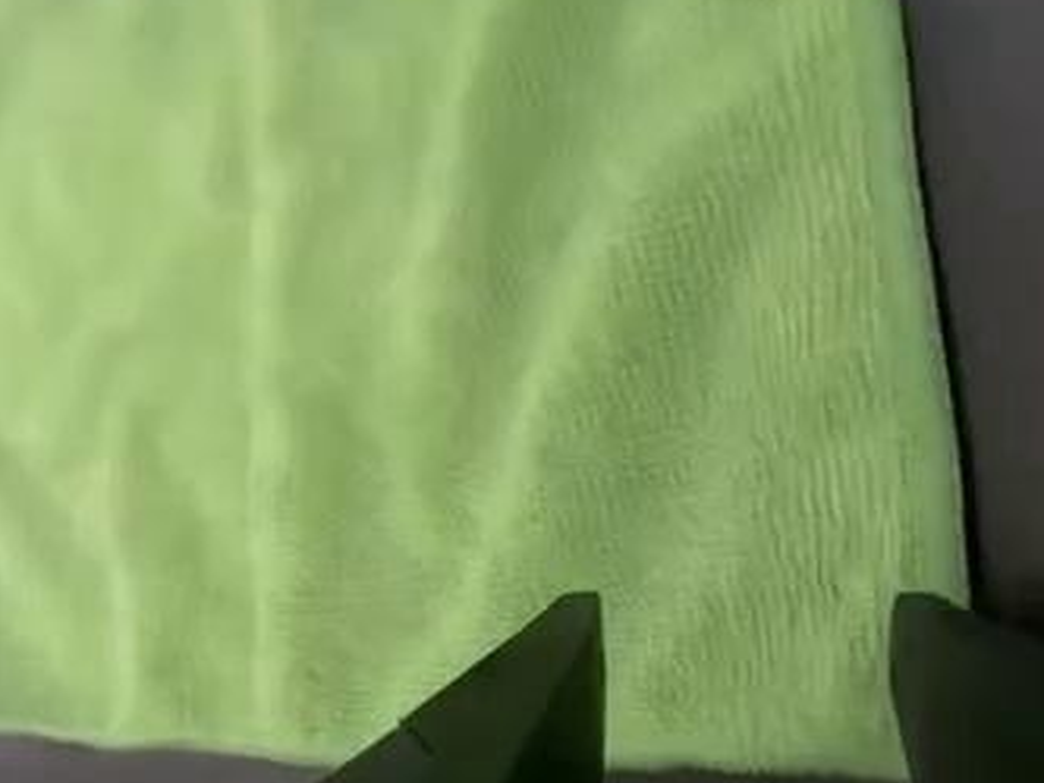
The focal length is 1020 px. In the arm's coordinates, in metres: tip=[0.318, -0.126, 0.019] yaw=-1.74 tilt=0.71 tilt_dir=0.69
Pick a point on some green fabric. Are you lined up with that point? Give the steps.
Green fabric: pixel (448, 341)
Spot straight below the gripper: (815, 649)
Error right in the picture ≈ -0.062 m
Error up in the picture ≈ 0.046 m
Picture right, in the arm's axes = (cos(yaw), sin(yaw)) = (cos(-1.74), sin(-1.74)) = (-0.168, -0.986)
Picture up, in the arm's axes = (-sin(yaw), cos(yaw)) = (0.986, -0.168)
Move = error right · picture right + error up · picture up = -0.062 · (-0.168, -0.986) + 0.046 · (0.986, -0.168) = (0.056, 0.053) m
New position = tip + move = (0.318, -0.126) + (0.056, 0.053) = (0.374, -0.073) m
Length of the move = √(0.056² + 0.053²) = 0.077 m
Lined up (within 0.02 m)? 0.077 ≥ 0.02, so no
